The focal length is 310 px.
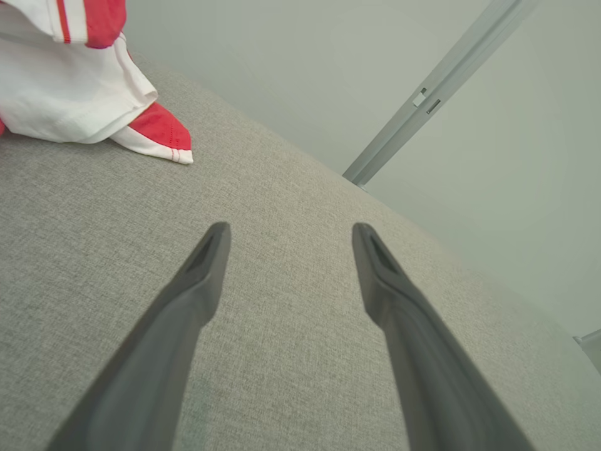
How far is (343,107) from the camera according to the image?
651 mm

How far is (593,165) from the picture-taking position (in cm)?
67.1

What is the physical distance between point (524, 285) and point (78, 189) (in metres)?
1.105

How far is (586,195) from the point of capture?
2.355 ft

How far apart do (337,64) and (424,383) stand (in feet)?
2.073

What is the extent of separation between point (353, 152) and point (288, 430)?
2.113 ft

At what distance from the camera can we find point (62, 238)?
0.505ft

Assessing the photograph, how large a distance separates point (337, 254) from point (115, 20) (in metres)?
0.234

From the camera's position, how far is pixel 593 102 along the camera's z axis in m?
0.591

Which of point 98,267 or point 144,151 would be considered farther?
point 144,151

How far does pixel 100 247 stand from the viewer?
6.40 inches

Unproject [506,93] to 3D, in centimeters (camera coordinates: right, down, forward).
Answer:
(40.3, -25.9, 60.1)

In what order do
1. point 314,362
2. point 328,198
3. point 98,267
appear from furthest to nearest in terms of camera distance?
point 328,198 > point 314,362 > point 98,267

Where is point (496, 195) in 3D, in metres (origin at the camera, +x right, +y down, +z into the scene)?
(0.469, -0.073, 0.747)

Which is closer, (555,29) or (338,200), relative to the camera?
(338,200)

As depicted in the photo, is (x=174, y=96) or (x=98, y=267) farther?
(x=174, y=96)

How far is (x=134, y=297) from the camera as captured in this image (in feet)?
0.518

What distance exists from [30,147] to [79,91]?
0.149 feet

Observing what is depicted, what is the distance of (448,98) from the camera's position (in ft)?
2.027

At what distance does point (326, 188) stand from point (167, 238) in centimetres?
20.9

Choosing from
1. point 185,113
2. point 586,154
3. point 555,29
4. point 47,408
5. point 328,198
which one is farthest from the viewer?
point 586,154

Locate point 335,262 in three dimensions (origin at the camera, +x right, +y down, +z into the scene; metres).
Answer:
(0.032, 0.032, 0.272)

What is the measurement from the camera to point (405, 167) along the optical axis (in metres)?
0.732
